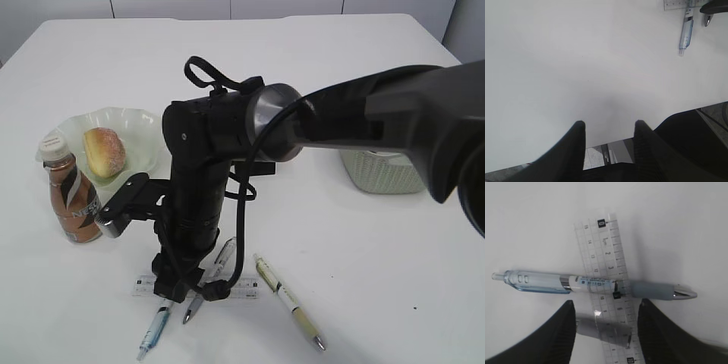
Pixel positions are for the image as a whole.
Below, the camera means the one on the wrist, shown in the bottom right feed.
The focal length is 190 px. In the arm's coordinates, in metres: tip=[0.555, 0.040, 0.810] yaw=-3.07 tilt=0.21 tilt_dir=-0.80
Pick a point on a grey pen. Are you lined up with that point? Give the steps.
Grey pen: pixel (652, 290)
Spot straight below the gripper: (607, 296)
Gap right in the image ≈ 0.031 m
Gap up in the image ≈ 0.008 m
Image right, in the arm's axes = (cos(yaw), sin(yaw)) = (cos(-3.07), sin(-3.07)) = (-0.997, -0.072)
Image up, in the arm's axes = (-sin(yaw), cos(yaw)) = (0.072, -0.997)
Move = gap right × image right + gap up × image up = 0.031 × (-0.997, -0.072) + 0.008 × (0.072, -0.997) = (-0.030, -0.010) m
Goal = tip + move = (0.555, 0.040) + (-0.030, -0.010) = (0.525, 0.030) m
Length of the move = √((-0.030)² + (-0.010)²) = 0.032 m
Lined up (within 0.02 m)? 0.032 ≥ 0.02, so no
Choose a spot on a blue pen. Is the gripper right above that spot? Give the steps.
Blue pen: pixel (538, 281)
Spot straight below the gripper: (607, 296)
Gap right in the image ≈ -0.050 m
Gap up in the image ≈ 0.010 m
Image right, in the arm's axes = (cos(yaw), sin(yaw)) = (cos(-3.07), sin(-3.07)) = (-0.997, -0.072)
Image up, in the arm's axes = (-sin(yaw), cos(yaw)) = (0.072, -0.997)
Move = gap right × image right + gap up × image up = -0.050 × (-0.997, -0.072) + 0.010 × (0.072, -0.997) = (0.051, -0.006) m
Goal = tip + move = (0.555, 0.040) + (0.051, -0.006) = (0.606, 0.034) m
Length of the move = √(0.051² + (-0.006)²) = 0.051 m
Lined up (within 0.02 m)? 0.051 ≥ 0.02, so no
